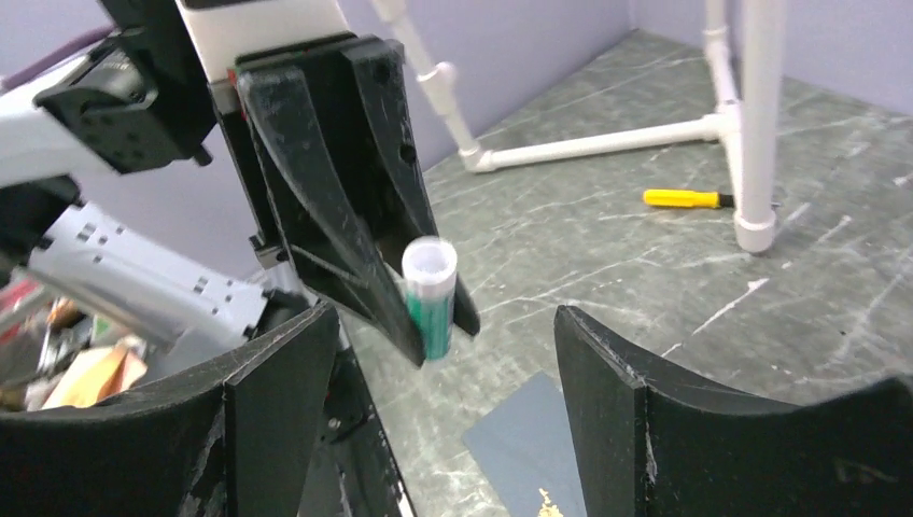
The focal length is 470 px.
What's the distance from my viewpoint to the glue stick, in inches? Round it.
About 7in.

